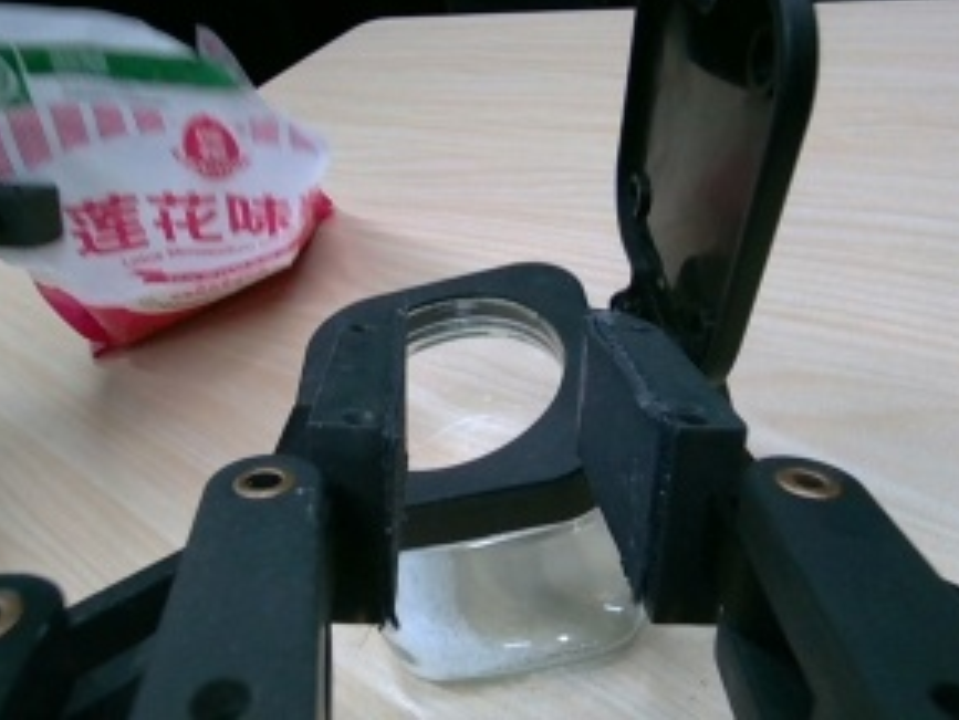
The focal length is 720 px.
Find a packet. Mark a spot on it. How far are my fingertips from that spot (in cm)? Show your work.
Where the fingertips would meet: at (490, 363), depth ≈ 11.2 cm
Packet: at (121, 114), depth ≈ 25.2 cm
Forward = object depth - fingertip depth = 25.2 - 11.2 = 14.0 cm
Right of the fingertips ≈ -11.8 cm
Down from the fingertips ≈ -7.9 cm
Total distance = √(forward² + right² + down²) = √(14.0² + (-11.8)² + (-7.9)²) = 19.9 cm
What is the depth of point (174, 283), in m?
0.29
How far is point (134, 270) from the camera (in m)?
0.28
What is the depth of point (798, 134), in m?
0.09
